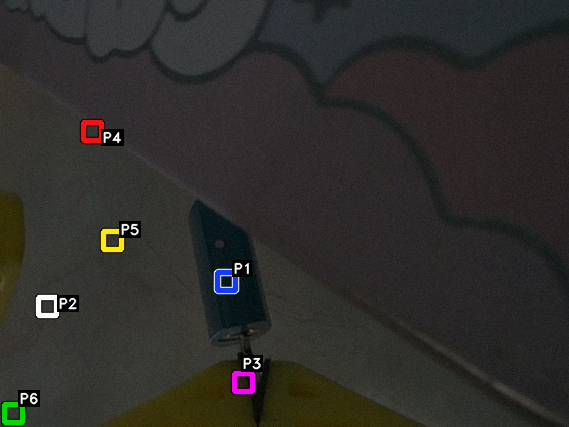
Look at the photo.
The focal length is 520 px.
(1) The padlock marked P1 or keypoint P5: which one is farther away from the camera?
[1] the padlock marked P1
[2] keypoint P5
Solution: [2] keypoint P5
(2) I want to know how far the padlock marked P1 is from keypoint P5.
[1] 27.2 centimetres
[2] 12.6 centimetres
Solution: [2] 12.6 centimetres
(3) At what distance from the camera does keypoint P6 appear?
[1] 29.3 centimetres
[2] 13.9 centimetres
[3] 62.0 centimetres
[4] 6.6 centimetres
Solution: [1] 29.3 centimetres
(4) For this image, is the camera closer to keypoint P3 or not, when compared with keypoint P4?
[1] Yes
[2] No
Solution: [1] Yes
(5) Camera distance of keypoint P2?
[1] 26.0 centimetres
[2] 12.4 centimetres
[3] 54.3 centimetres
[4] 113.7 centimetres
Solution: [1] 26.0 centimetres
